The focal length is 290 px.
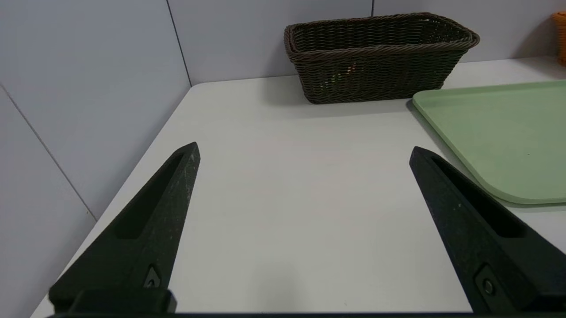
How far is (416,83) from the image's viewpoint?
18.65 inches

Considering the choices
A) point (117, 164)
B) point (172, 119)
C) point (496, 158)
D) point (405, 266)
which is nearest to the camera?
point (405, 266)

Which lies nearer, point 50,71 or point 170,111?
point 50,71

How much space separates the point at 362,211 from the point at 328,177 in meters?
0.065

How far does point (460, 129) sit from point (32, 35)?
51.1cm

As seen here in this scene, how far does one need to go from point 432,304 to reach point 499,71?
0.556m

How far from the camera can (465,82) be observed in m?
0.538

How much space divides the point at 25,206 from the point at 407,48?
0.486 m

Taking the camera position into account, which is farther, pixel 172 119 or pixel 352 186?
pixel 172 119

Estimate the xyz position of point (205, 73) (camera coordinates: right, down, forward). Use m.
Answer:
(-0.173, -0.199, 0.643)

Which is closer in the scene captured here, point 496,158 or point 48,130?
point 48,130

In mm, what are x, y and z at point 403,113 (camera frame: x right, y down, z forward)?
(195, -76, 456)

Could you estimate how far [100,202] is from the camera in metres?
0.346

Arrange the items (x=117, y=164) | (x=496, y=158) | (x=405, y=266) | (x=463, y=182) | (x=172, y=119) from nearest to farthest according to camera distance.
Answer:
(x=463, y=182)
(x=405, y=266)
(x=496, y=158)
(x=117, y=164)
(x=172, y=119)

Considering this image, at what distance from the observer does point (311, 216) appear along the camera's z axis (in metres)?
0.300

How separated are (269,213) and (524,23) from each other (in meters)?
0.662

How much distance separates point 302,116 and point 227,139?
0.130m

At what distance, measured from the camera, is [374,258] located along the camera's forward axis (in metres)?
0.253

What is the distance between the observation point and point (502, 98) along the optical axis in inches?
18.16

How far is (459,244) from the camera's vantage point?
0.090m

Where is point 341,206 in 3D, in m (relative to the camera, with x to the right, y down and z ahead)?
(0.064, 0.049, 0.307)

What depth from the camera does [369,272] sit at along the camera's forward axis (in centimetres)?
24.2

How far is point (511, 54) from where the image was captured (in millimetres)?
609
